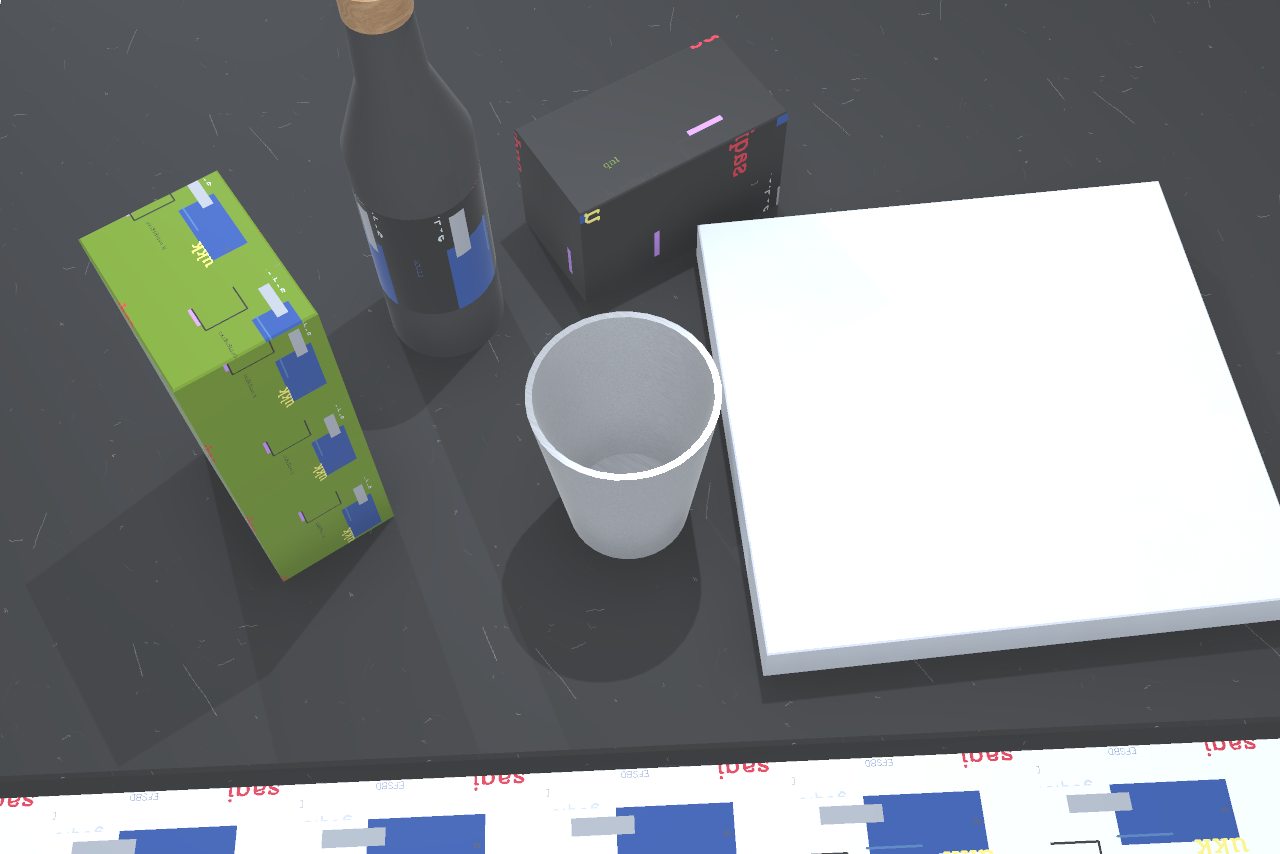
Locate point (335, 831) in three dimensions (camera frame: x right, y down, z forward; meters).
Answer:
(-0.311, 0.413, 1.435)

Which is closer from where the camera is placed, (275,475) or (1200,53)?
(275,475)

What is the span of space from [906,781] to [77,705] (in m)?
0.997

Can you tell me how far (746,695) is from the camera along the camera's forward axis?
64.2 centimetres

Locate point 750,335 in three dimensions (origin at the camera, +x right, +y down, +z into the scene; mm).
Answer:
(56, -46, 706)

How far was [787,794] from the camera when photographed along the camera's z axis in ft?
4.746

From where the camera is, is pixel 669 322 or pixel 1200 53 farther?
pixel 1200 53

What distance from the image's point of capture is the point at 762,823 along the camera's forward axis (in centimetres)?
143.2

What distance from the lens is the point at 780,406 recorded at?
68.5cm

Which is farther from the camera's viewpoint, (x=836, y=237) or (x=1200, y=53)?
(x=1200, y=53)

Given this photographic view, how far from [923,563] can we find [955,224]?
19.8cm

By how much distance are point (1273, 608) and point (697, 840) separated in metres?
0.884

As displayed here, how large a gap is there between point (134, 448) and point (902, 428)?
1.261ft

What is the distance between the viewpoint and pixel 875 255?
73.0 centimetres

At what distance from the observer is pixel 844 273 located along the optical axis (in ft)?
2.376

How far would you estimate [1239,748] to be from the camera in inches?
57.63

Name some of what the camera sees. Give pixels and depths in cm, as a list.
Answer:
- box (245, 369): 53.6 cm

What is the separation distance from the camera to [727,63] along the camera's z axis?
0.734 m
